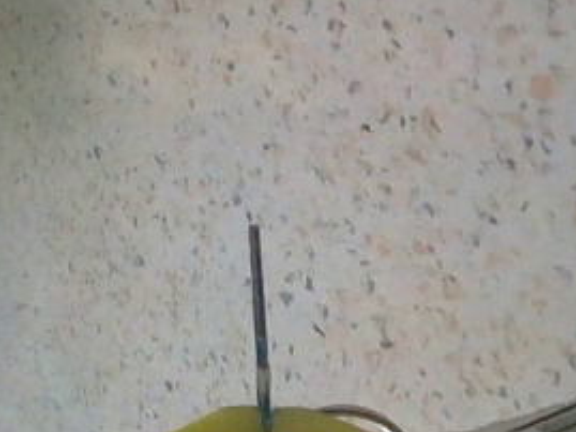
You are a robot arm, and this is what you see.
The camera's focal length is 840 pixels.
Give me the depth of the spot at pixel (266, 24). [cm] 18.0
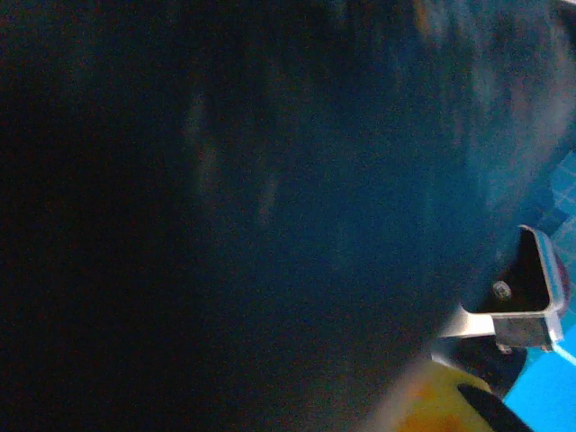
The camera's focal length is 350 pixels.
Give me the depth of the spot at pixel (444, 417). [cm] 5.3
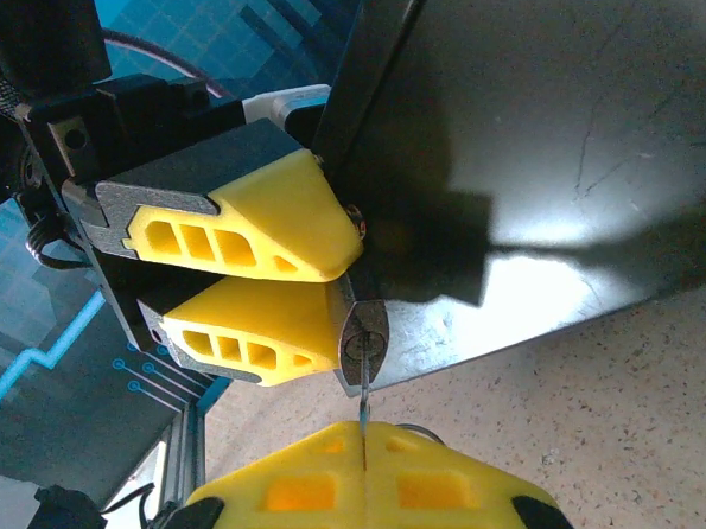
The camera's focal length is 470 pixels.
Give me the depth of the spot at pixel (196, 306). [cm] 15.4
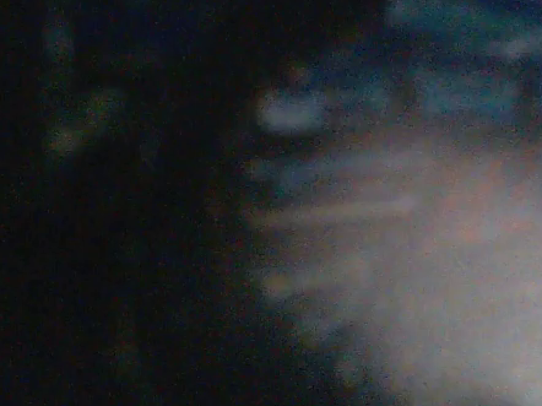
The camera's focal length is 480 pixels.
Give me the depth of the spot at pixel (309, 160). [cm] 3.0
